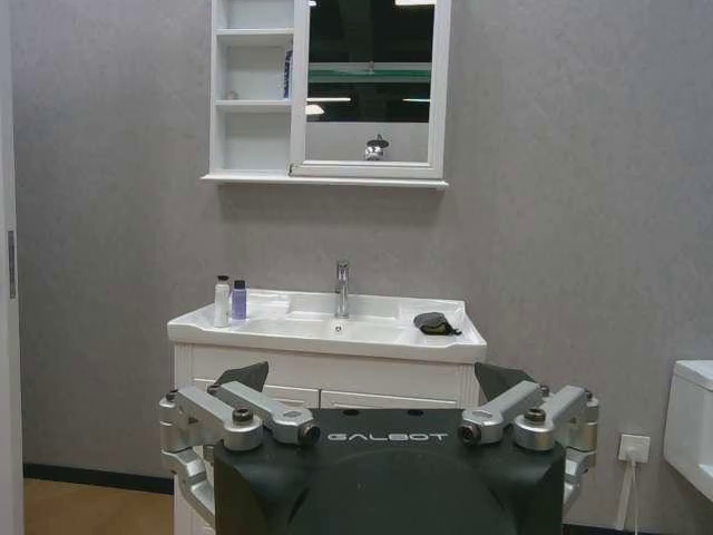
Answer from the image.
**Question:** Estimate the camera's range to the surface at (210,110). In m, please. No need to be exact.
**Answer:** 1.5

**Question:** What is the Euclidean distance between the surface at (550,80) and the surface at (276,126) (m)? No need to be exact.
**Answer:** 0.9

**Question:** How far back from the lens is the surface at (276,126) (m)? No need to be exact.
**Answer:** 1.5

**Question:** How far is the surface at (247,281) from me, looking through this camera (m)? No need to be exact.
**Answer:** 1.6

